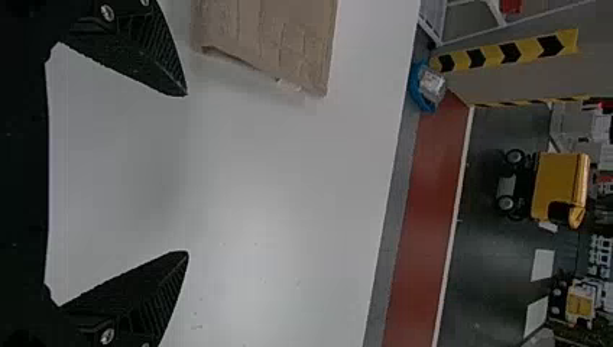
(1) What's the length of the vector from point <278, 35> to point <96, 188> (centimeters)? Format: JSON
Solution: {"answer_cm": 20.8}
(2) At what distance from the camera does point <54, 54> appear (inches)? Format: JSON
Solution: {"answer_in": 7.7}
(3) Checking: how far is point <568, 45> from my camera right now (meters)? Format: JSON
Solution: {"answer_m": 1.654}
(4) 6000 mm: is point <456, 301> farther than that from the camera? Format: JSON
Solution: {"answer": false}
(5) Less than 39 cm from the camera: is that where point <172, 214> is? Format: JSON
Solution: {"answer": true}
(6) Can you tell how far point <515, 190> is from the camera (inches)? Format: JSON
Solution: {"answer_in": 146.6}
